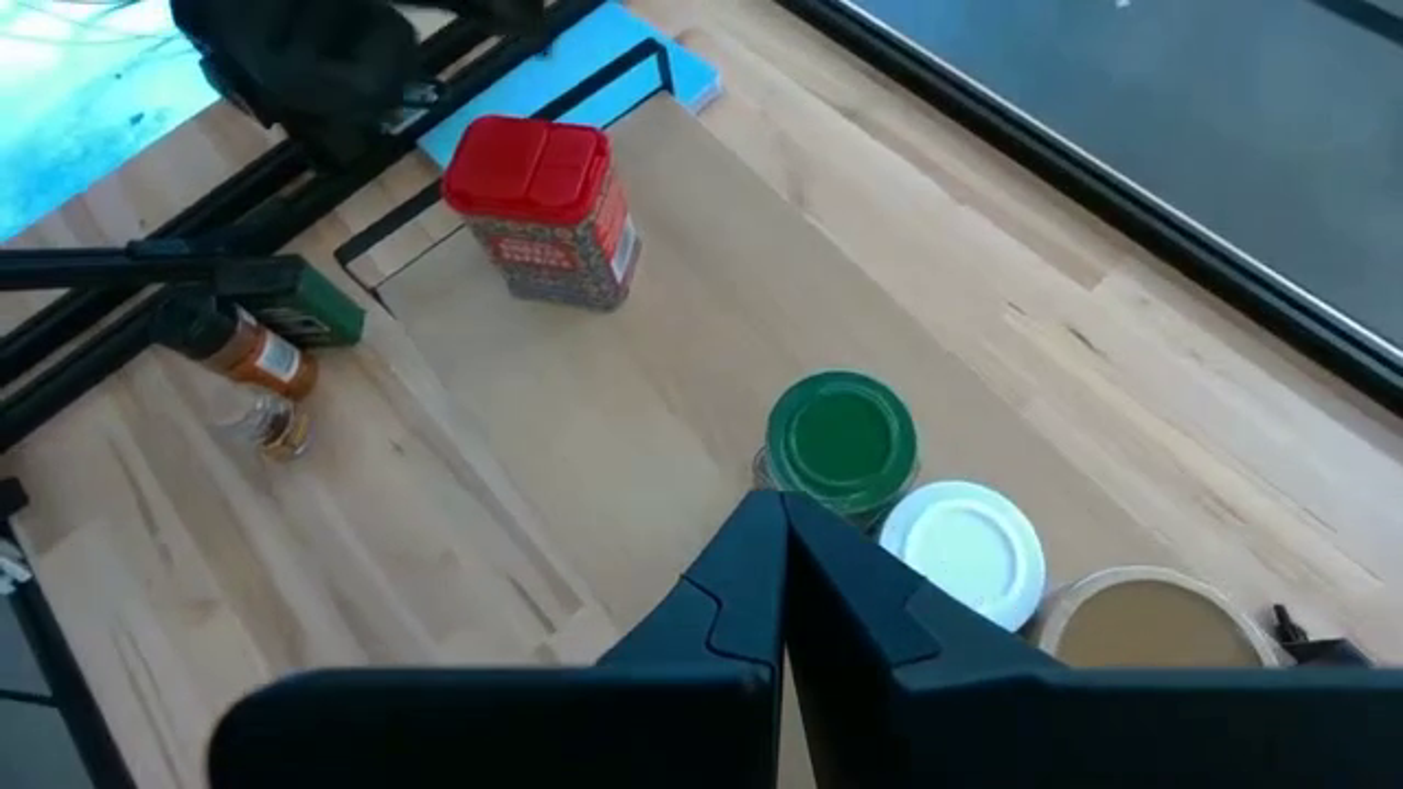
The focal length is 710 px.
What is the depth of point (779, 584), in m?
0.07
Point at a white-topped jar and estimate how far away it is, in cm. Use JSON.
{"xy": [961, 555], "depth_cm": 19.5}
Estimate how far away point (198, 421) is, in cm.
52.6
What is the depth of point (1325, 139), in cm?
141.3
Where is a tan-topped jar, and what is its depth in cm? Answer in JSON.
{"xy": [1141, 625], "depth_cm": 18.3}
